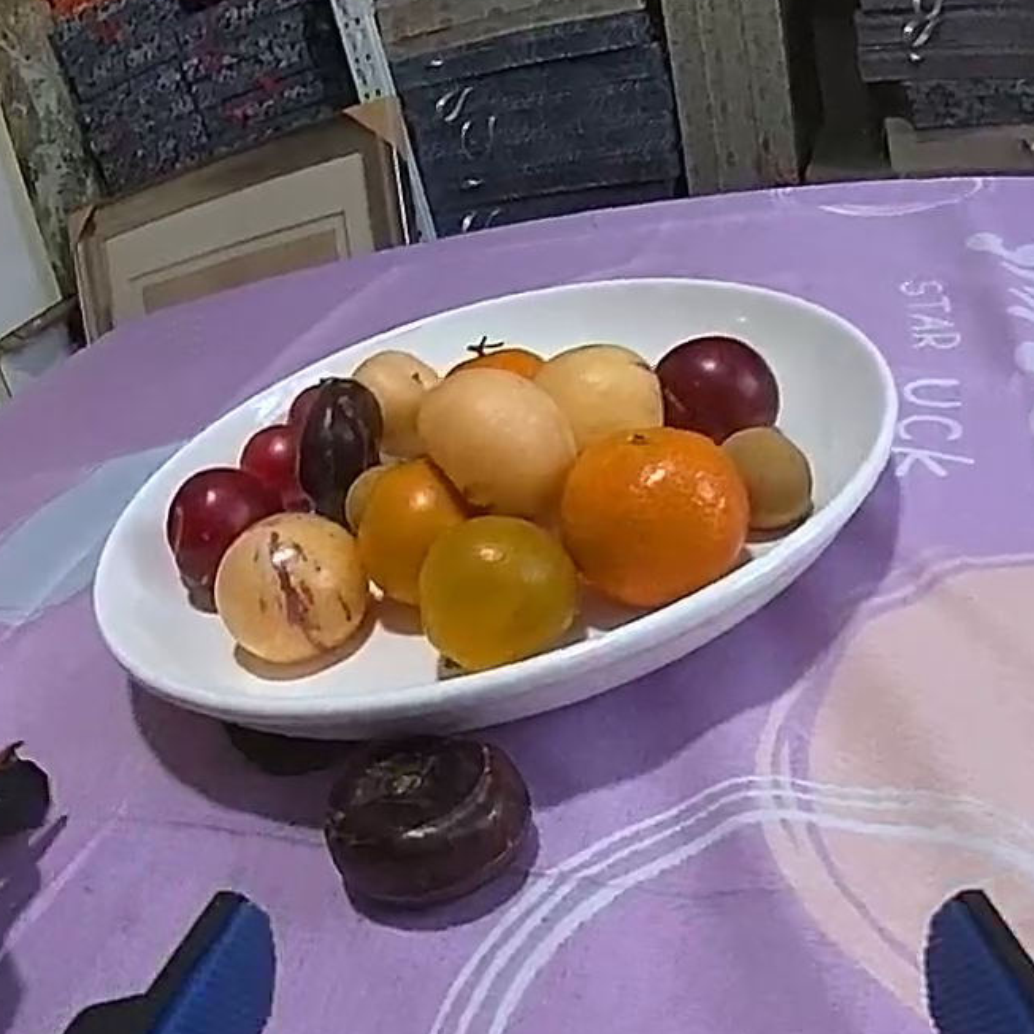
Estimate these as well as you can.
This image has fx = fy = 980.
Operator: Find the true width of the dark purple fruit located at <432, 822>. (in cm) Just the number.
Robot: 4.4
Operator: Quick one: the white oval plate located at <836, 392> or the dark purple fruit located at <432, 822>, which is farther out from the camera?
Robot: white oval plate
